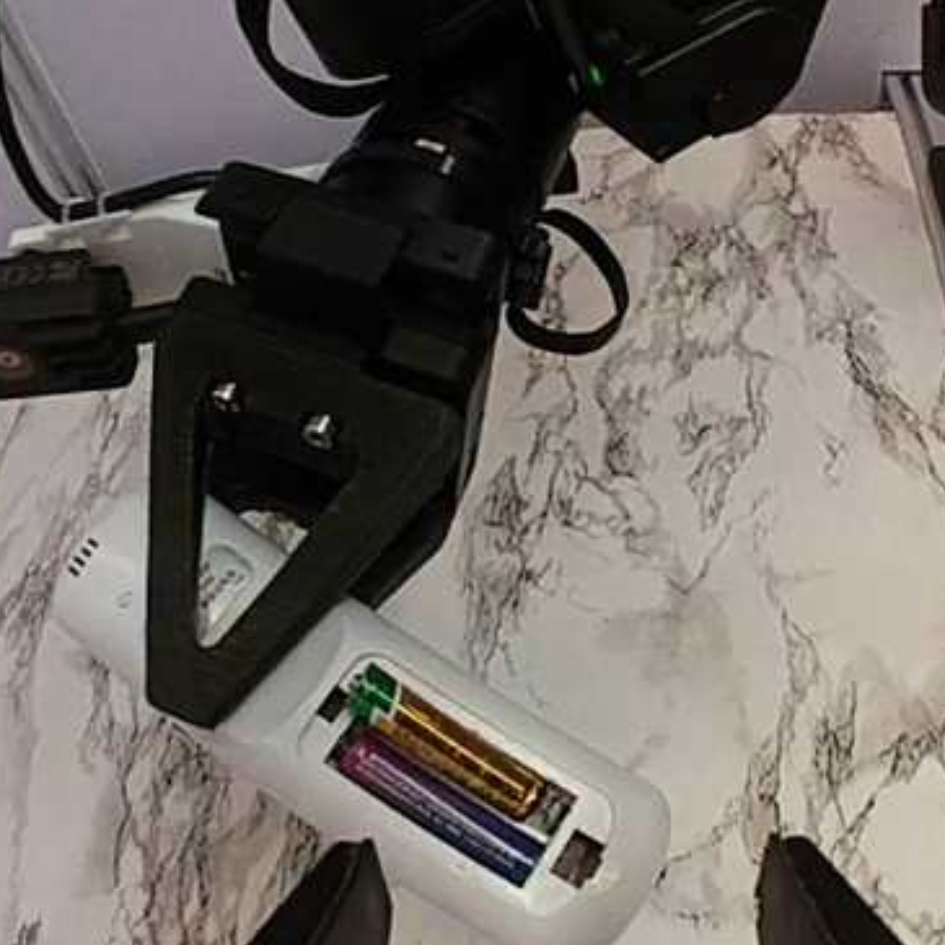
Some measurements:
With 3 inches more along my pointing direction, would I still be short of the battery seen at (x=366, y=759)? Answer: no
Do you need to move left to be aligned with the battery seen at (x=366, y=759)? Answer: yes
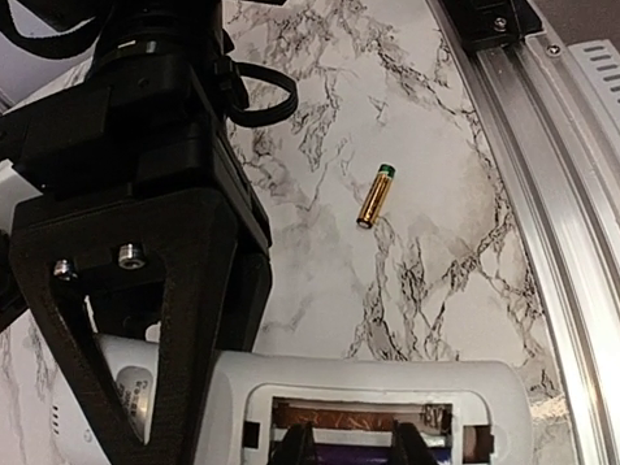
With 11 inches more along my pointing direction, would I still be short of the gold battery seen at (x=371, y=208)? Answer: no
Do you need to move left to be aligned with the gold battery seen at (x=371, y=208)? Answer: no
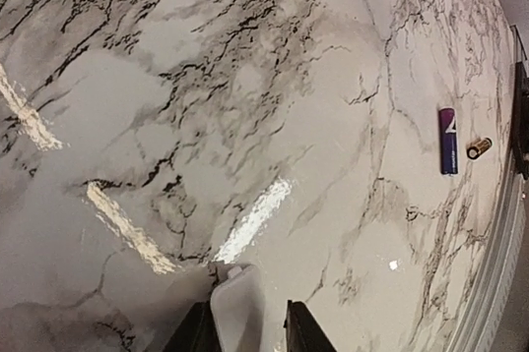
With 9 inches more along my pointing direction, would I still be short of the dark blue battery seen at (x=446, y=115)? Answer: no
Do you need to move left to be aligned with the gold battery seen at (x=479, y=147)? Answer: no
